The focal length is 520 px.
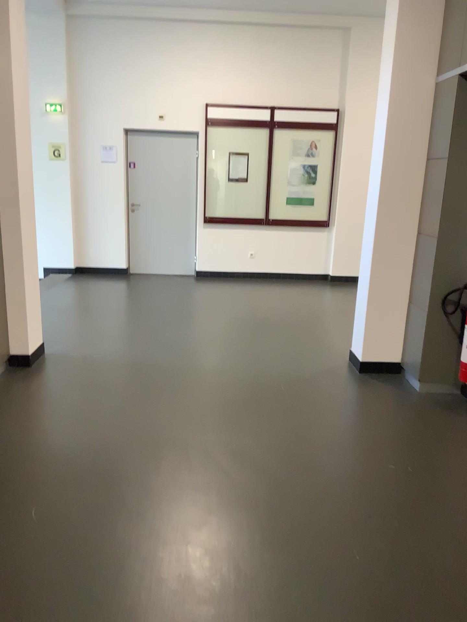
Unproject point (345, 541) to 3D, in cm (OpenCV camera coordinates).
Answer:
(45, 95, 211)

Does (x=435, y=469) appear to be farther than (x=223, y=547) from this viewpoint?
Yes

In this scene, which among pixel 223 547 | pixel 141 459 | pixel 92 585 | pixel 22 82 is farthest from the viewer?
pixel 22 82

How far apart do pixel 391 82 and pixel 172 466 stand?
2.83 metres

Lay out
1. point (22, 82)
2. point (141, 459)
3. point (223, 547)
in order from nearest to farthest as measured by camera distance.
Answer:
point (223, 547) < point (141, 459) < point (22, 82)

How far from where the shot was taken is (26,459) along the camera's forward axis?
2.62 m

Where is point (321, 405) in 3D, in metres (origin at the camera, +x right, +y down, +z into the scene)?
(0.57, 0.63, 3.39)

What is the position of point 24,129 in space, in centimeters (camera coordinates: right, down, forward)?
(-145, -124, 357)

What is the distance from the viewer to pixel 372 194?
3.74m

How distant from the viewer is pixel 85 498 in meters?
2.32

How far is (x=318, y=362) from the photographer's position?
13.7 feet

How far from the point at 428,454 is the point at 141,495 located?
1558 millimetres

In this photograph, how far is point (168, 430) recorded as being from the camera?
9.77ft

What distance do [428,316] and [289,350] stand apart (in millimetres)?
1263

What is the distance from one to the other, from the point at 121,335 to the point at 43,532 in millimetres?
2682

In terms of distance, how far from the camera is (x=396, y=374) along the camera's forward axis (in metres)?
3.96

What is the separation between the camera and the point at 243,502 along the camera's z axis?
2342 millimetres

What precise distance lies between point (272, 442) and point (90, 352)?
1959 millimetres

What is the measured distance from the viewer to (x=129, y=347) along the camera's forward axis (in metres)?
4.37

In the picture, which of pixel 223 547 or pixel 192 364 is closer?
pixel 223 547

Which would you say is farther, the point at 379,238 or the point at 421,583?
the point at 379,238

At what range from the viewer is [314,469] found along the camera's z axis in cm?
264

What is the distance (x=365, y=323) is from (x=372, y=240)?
2.08ft
